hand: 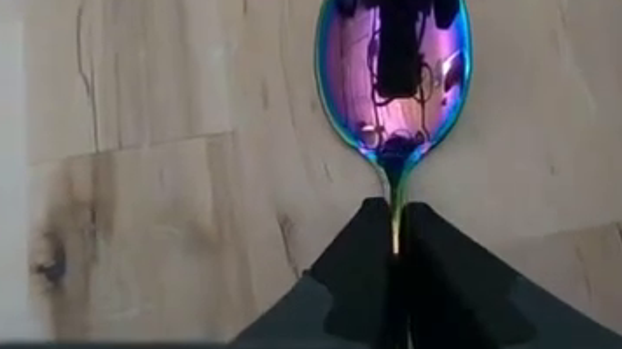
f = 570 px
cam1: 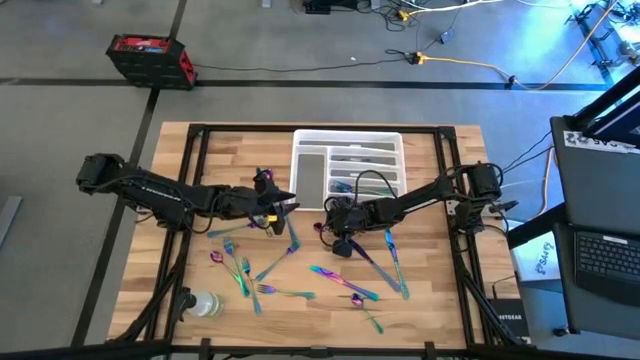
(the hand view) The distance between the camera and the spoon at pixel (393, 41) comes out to 0.106 meters.
